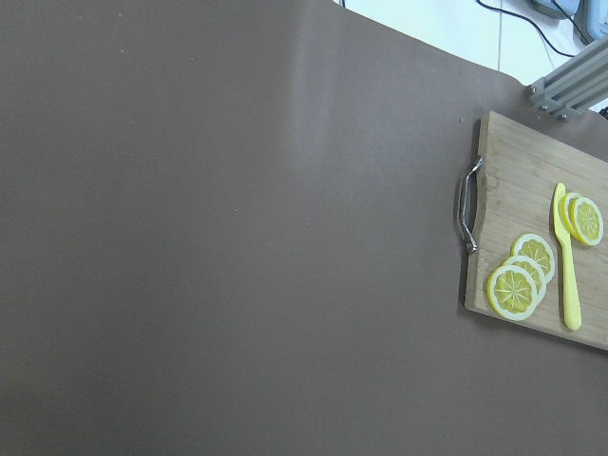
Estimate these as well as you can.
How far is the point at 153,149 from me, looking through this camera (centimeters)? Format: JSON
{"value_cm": 40}
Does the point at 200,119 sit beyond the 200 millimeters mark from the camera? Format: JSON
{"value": true}
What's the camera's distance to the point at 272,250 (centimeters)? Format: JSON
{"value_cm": 41}
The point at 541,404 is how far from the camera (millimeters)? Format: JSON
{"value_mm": 467}
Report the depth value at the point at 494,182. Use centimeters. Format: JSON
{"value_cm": 50}
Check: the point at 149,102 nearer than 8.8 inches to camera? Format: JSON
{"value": false}
